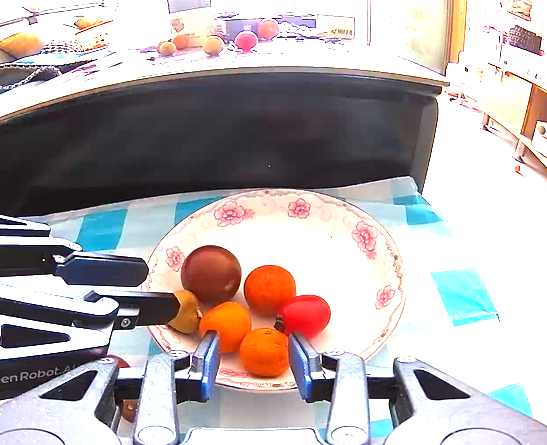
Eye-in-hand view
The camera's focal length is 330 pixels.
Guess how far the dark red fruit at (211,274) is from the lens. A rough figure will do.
21 cm
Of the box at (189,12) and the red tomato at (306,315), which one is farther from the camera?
The box
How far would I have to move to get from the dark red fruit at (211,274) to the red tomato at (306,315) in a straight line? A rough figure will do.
7 cm
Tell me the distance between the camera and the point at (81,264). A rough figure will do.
15 cm
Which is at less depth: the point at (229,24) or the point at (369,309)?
The point at (369,309)
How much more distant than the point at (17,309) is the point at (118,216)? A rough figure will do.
24 cm
